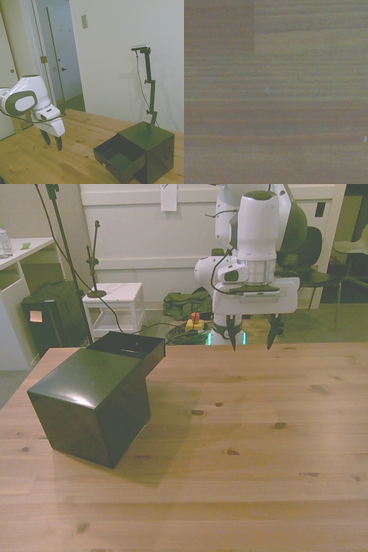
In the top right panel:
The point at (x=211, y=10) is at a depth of 26 centimetres.
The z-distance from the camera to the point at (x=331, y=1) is 26 centimetres.
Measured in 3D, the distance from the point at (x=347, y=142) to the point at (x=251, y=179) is 5 centimetres.
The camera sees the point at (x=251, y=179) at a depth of 24 centimetres.
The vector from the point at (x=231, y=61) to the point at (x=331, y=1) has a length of 6 centimetres.
